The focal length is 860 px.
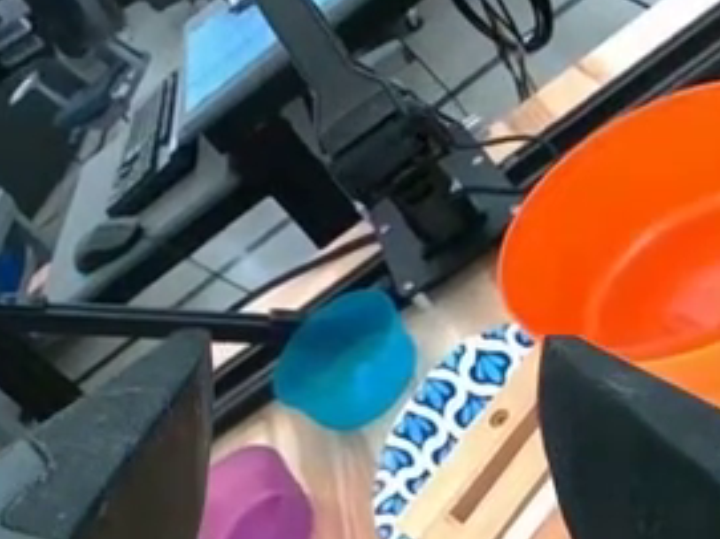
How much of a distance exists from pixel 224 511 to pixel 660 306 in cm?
40.9

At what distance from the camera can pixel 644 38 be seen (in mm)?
804

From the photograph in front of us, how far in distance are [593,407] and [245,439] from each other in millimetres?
692

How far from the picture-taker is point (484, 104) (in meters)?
2.80

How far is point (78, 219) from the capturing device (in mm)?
1286

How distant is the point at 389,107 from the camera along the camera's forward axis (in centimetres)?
67.3

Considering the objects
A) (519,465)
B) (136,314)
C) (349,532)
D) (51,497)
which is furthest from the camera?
(136,314)

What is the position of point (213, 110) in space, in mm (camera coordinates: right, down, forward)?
(-179, -195, 1029)

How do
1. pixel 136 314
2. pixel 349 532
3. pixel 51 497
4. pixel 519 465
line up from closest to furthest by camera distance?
1. pixel 51 497
2. pixel 519 465
3. pixel 349 532
4. pixel 136 314

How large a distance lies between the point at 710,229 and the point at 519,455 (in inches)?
4.30

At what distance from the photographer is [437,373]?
59.2 centimetres

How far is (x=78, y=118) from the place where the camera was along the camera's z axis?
14.132 feet

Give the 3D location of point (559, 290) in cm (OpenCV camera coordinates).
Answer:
(7.3, 0.7, 32.3)

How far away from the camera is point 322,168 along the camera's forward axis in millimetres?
1077

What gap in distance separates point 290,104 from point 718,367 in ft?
2.77

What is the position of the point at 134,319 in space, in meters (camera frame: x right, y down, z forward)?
(-0.191, 0.042, 0.715)

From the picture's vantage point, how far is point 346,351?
71.1cm

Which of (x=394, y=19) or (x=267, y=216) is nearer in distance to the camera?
(x=394, y=19)

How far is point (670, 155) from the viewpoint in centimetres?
32.9

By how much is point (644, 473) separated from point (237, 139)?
0.99 meters

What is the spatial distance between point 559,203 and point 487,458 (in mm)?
101

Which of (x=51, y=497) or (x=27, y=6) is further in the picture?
(x=27, y=6)
